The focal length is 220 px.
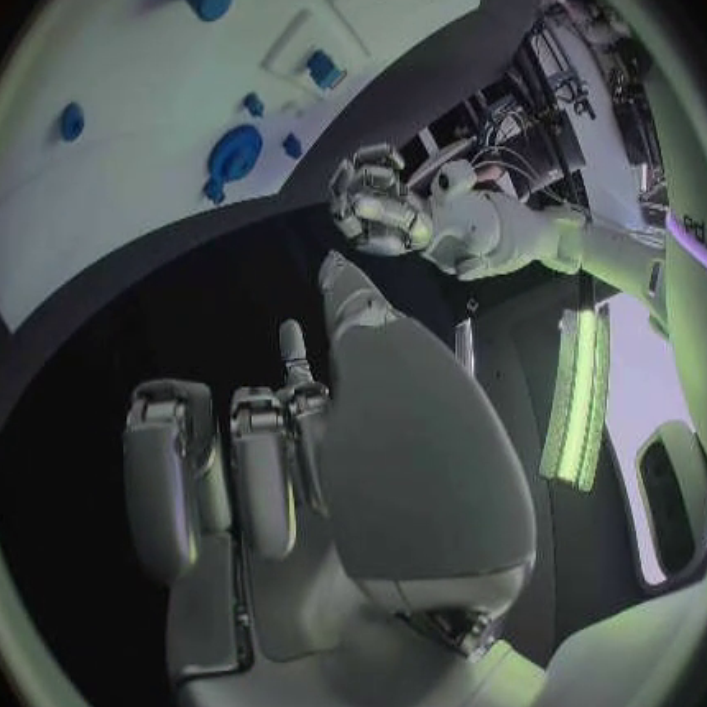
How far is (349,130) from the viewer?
323 millimetres

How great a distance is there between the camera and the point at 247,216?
14.14 inches

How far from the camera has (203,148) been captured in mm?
147

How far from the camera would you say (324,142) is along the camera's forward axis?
0.313 meters

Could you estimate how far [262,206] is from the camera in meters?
0.373

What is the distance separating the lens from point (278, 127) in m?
0.203

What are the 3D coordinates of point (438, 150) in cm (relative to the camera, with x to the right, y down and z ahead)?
(58.0, -113.6, 123.9)

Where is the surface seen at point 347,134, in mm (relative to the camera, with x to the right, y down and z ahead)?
(-11, -319, 330)

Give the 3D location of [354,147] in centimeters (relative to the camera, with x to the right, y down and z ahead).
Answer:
(0.1, -35.3, 39.9)

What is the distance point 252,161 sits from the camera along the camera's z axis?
0.197 m

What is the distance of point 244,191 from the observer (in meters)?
0.267

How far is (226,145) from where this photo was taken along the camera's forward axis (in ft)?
0.521
